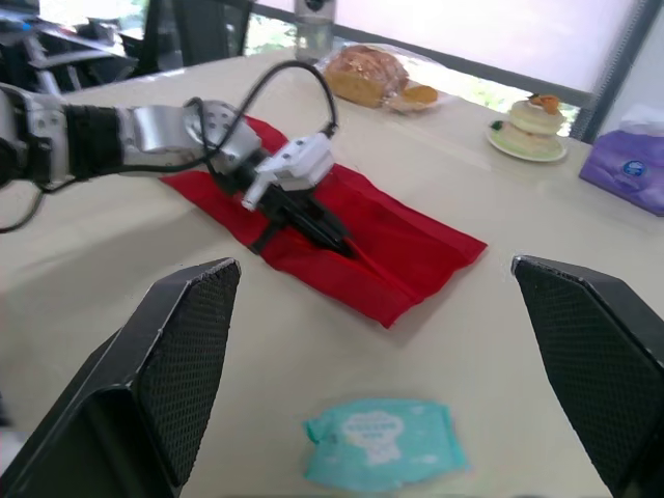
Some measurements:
Q1. am i right that the point at x=358, y=109 is further from camera than the point at x=236, y=162
A1. Yes.

Q2. How far does the point at x=112, y=128 lie from the point of view of this shot?
A2. 33.7 centimeters.

Q3. What's the distance to the point at x=391, y=398 from the camera position?
A3. The point at x=391, y=398 sits about 29.8 centimeters away.

Q4. Of the two, the point at x=408, y=58 and the point at x=156, y=196, which is closest to the camera?
A4. Pretty sure it's the point at x=156, y=196.

Q5. the depth at the point at x=378, y=15?
A5. The camera is 92.3 centimeters from the point at x=378, y=15.

Q6. How far is the point at x=391, y=398 located from the point at x=112, y=128?
A6. 31.5 centimeters or so.

